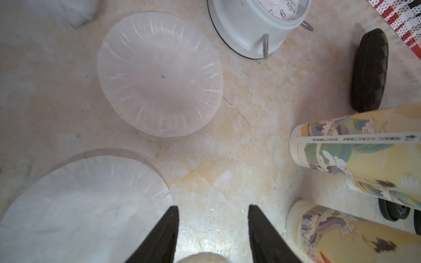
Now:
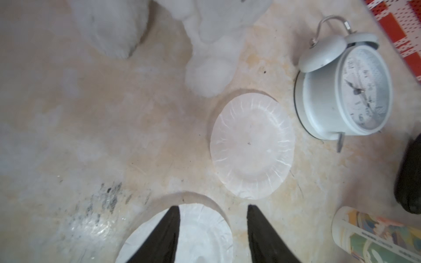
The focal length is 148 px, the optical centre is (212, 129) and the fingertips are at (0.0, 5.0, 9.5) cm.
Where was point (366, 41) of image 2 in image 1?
out of view
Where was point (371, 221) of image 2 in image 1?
[320, 125]
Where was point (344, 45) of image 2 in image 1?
out of view
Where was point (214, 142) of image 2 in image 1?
[106, 80]
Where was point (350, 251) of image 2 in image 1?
[308, 164]
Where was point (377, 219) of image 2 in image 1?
[325, 121]
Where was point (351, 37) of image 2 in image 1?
out of view
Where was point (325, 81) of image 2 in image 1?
out of view
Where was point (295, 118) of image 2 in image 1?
[218, 39]
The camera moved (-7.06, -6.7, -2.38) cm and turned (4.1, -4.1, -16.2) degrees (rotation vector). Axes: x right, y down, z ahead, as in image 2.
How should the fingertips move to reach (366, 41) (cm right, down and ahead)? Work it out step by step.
Same point in image 1: out of view, so can't triangulate
Depth by eye: about 18.4 cm
Right of the camera: about 19.1 cm
Down from the camera: about -10.3 cm
Offset = (right, down, depth) - fingertips = (19.1, -10.3, 18.4) - (0.0, 5.0, 9.5) = (19.1, -15.3, 8.9) cm
Between the fingers? no
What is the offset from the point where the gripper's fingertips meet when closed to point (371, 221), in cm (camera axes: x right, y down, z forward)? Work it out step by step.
Same point in image 1: (320, 125)
Lens distortion: small, but non-square pixels can throw off triangulation
Depth by eye: about 19.6 cm
Right of the camera: about 21.1 cm
Down from the camera: about 11.4 cm
Offset = (right, down, depth) - fingertips = (21.1, 11.4, 19.6) - (0.0, 5.0, 9.5) = (21.1, 6.4, 10.1) cm
Between the fingers? no
